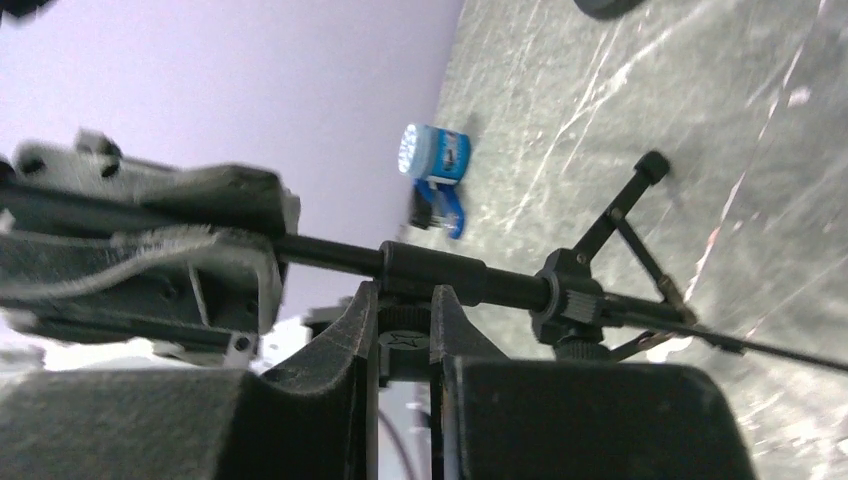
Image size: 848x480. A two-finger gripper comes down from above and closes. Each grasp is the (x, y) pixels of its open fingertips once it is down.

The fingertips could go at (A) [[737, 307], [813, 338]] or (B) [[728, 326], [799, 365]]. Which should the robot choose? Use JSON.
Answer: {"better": "B", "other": "slips"}

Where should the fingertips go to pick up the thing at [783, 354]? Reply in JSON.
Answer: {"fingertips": [[753, 401], [769, 295]]}

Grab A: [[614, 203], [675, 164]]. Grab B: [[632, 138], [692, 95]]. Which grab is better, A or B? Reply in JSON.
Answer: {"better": "A", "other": "misses"}

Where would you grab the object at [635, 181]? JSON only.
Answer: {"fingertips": [[623, 218], [670, 173]]}

